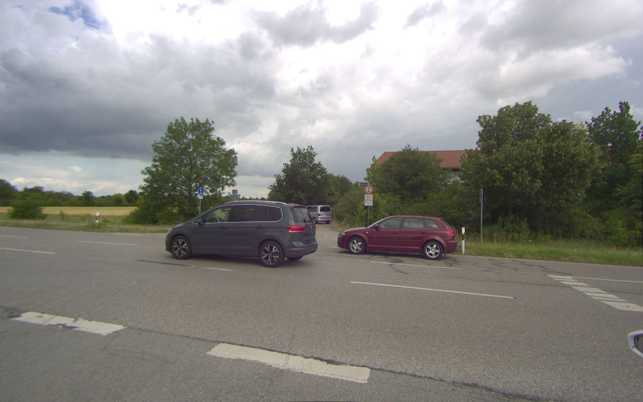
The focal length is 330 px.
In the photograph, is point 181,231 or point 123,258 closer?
point 123,258

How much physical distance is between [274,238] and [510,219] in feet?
59.6

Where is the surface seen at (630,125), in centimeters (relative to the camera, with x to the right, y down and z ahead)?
(2127, -519, 2289)

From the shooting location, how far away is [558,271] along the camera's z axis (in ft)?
28.9

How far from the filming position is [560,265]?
9.88m

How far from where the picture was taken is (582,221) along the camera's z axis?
70.8 ft

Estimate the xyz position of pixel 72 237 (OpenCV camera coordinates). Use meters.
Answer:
(-10.27, 1.33, 13.44)

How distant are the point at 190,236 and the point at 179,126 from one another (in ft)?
70.5

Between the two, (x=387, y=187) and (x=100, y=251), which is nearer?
(x=100, y=251)

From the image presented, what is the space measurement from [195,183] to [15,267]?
62.9 ft

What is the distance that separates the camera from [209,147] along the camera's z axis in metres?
27.1

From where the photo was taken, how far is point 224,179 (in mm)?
27684

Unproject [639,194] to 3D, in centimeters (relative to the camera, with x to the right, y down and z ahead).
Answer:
(2109, -58, 2208)

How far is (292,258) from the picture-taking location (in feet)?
31.8

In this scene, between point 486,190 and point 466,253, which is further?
point 486,190

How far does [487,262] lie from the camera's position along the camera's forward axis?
33.6 ft

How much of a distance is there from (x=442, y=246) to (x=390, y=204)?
46.6 ft

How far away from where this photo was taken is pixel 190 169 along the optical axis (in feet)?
85.0

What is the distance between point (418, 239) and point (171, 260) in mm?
7560

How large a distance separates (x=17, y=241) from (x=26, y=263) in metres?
5.45

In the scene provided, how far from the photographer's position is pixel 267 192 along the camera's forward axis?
42.8 m

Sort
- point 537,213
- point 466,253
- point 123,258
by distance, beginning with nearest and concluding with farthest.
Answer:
point 123,258 → point 466,253 → point 537,213

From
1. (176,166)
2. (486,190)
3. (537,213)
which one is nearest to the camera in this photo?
(486,190)
